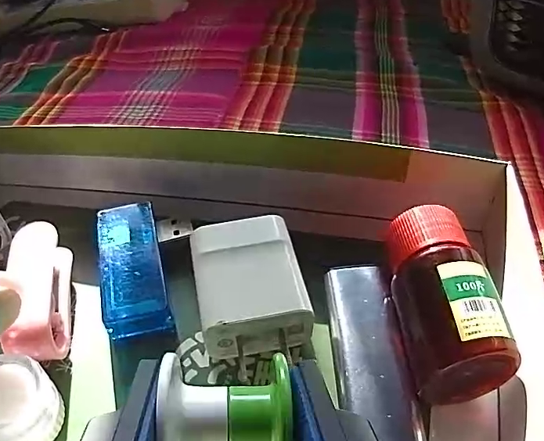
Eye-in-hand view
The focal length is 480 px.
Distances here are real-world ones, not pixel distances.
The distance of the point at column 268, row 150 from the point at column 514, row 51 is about 18.9 cm.
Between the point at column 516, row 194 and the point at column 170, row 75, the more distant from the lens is the point at column 170, row 75.
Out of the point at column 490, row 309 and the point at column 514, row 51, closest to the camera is the point at column 490, row 309.
